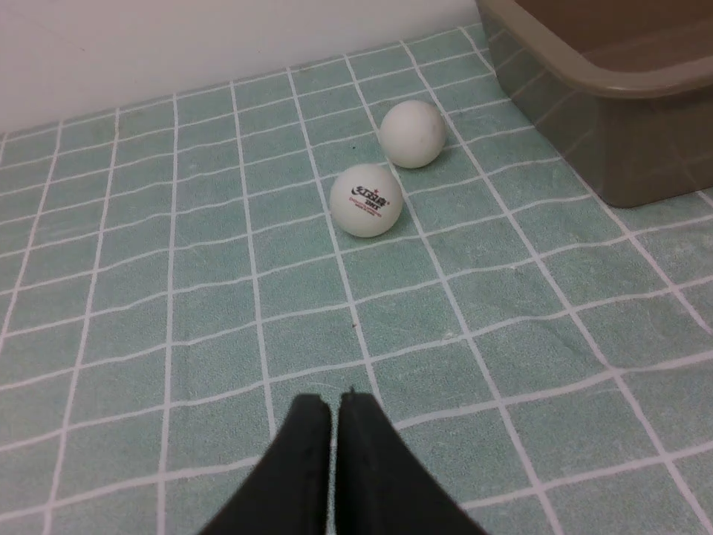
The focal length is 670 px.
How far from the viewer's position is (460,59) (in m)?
0.517

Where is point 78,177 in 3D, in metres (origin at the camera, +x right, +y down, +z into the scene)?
(-0.199, -0.064, 0.471)

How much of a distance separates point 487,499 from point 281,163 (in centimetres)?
26.8

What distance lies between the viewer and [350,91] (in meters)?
0.506

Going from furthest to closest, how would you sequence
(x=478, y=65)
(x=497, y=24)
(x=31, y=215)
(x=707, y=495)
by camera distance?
(x=478, y=65) → (x=31, y=215) → (x=497, y=24) → (x=707, y=495)

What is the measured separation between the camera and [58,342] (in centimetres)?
34.4

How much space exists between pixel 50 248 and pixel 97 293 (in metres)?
0.068

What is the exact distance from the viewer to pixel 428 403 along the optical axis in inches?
11.12

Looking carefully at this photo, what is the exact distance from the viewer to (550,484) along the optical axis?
249 millimetres

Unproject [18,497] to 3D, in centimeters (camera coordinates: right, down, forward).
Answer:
(-14.2, 9.7, 27.4)

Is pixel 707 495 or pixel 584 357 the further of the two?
pixel 584 357

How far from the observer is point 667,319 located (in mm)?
298

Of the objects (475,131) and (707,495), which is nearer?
(707,495)

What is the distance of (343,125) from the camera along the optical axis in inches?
18.47

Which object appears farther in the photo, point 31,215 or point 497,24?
point 31,215

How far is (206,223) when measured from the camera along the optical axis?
1.334ft

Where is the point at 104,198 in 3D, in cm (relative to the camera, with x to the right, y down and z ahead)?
(-17.0, -4.6, 44.5)

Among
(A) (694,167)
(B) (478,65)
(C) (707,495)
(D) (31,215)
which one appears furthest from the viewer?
(B) (478,65)

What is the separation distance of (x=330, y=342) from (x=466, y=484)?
95 millimetres

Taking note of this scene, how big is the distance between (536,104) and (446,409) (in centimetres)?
20.5

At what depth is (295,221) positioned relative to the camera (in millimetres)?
392

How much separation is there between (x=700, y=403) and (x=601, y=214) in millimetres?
122

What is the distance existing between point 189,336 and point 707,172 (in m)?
0.271
